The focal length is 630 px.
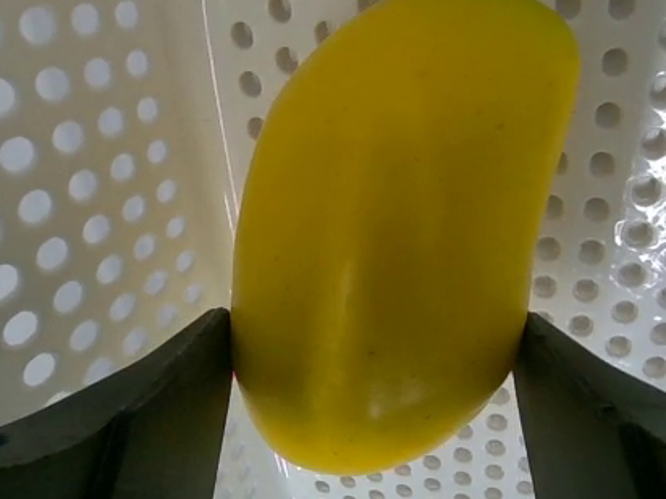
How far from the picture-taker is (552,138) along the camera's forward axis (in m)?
0.115

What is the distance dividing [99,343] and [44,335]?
0.016 meters

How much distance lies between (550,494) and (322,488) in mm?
140

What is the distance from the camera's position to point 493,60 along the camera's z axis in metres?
0.109

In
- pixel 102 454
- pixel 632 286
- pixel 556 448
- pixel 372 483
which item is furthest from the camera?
pixel 372 483

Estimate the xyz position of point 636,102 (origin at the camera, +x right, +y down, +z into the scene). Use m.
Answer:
(0.066, -0.032, 0.130)

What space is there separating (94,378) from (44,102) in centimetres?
6.6

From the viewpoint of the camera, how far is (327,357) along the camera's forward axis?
4.75 inches

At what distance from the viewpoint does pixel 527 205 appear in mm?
117

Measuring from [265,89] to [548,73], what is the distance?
2.84 inches

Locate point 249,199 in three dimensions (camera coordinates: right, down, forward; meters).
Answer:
(-0.016, -0.010, 0.126)

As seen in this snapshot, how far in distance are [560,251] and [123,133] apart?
10.8 centimetres

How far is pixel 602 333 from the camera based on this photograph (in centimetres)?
16.4

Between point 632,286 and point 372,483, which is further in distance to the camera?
point 372,483

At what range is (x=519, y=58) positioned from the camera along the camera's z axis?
4.30 inches

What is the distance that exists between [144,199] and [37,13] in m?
0.050

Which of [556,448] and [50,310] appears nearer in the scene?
[556,448]

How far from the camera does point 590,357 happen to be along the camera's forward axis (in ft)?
0.357

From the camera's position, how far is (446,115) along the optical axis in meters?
0.109

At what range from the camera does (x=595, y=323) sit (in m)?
0.163

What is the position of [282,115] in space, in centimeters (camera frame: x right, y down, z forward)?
(-0.9, -2.5, 12.0)

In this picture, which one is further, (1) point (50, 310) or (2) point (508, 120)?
(1) point (50, 310)

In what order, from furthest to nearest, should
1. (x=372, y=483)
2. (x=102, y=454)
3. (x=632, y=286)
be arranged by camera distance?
(x=372, y=483) > (x=632, y=286) > (x=102, y=454)
